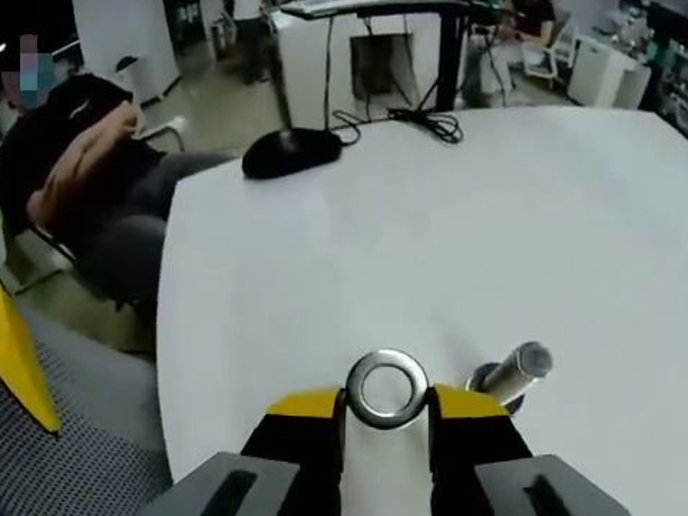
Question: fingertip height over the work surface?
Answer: 1.9 inches

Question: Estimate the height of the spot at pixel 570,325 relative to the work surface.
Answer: 0.0 inches

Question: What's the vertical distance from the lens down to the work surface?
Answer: 7.2 inches

